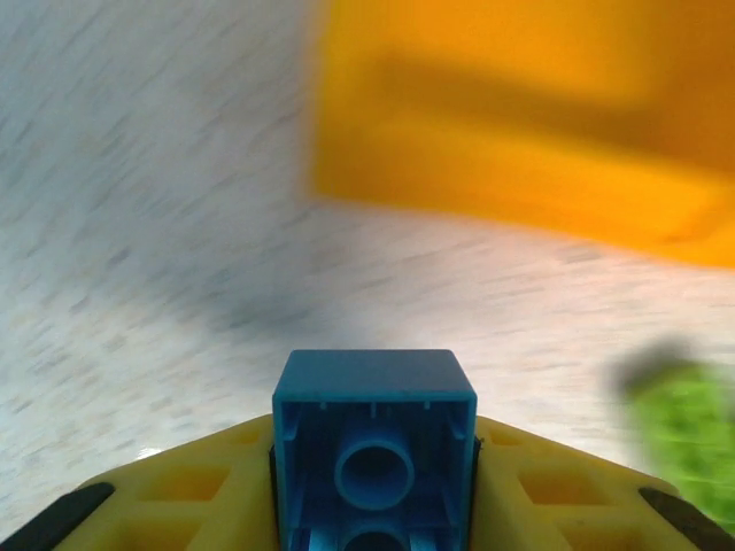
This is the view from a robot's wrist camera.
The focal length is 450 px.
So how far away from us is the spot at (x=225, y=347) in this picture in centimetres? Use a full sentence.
Looking through the camera, the spot at (x=225, y=347) is about 14.1 centimetres away.

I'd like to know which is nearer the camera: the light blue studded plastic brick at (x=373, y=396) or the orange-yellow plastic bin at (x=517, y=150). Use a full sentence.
Of the two, the light blue studded plastic brick at (x=373, y=396) and the orange-yellow plastic bin at (x=517, y=150), the one nearest the camera is the light blue studded plastic brick.

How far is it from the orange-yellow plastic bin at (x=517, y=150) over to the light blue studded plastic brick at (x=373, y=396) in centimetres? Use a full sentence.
The segment joining the orange-yellow plastic bin at (x=517, y=150) and the light blue studded plastic brick at (x=373, y=396) has a length of 6.9 centimetres.

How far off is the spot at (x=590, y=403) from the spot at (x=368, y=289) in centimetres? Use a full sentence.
The Euclidean distance from the spot at (x=368, y=289) to the spot at (x=590, y=403) measures 9.0 centimetres.

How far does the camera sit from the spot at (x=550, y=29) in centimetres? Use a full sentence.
Seen from the camera, the spot at (x=550, y=29) lies at a depth of 14.3 centimetres.

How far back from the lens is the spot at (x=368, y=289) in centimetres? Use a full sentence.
The spot at (x=368, y=289) lies at roughly 14.5 centimetres from the camera.

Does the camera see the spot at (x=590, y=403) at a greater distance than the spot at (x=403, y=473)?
yes

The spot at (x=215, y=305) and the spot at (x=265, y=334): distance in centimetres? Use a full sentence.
The vector from the spot at (x=215, y=305) to the spot at (x=265, y=334) has a length of 1.8 centimetres.

